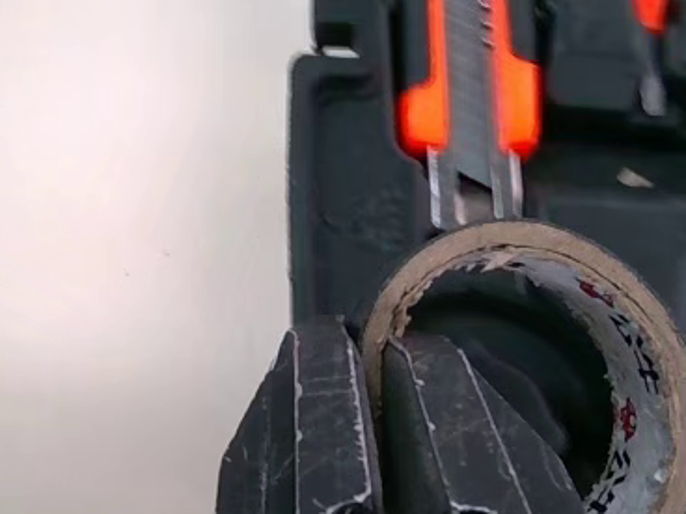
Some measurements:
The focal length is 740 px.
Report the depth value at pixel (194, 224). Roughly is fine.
162 mm.
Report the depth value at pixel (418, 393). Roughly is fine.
77 mm.
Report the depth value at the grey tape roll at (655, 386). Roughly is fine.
117 mm.
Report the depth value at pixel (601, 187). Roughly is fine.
148 mm.
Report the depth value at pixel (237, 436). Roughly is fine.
77 mm.
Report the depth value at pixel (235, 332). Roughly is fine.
154 mm.
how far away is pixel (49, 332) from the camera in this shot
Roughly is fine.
150 mm.
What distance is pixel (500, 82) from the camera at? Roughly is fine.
154 mm.
